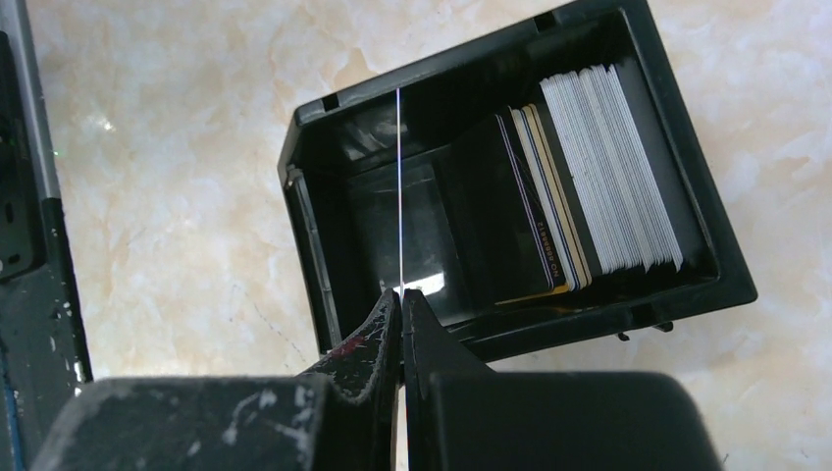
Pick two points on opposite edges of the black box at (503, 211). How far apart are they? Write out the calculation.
Actual span ≈ 17.7 cm
Opposite edges: (306, 285), (696, 139)
Apparent span = √((696 - 306)² + (285 - 139)²) = 416 px
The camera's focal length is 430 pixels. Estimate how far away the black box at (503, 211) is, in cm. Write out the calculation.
Distance from the camera = focal length · actual span / apparent span = 430 · 17.7 / 416 = 18.3 cm
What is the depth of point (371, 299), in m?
0.241
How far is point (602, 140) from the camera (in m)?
0.170
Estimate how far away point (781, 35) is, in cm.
20.7
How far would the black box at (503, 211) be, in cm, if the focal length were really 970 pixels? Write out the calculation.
Distance from the camera = focal length · actual span / apparent span = 970 · 17.7 / 416 = 41.3 cm
